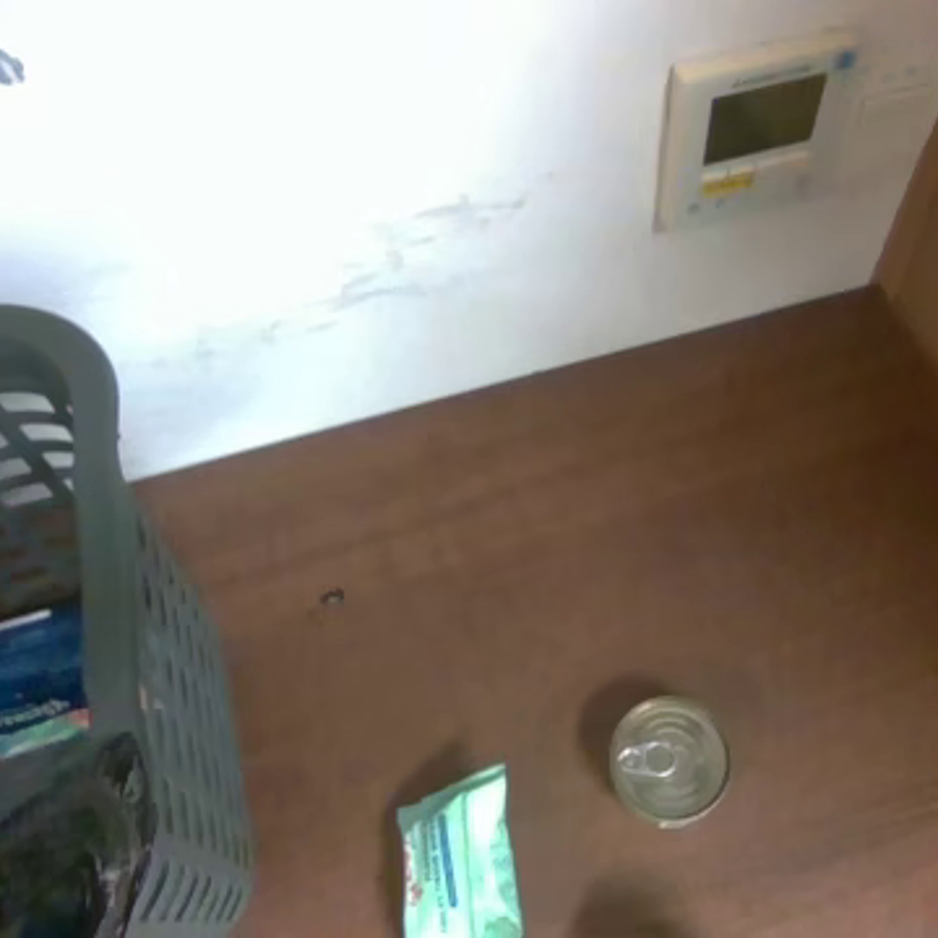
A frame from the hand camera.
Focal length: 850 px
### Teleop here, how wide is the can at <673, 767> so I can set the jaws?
~0.07 m

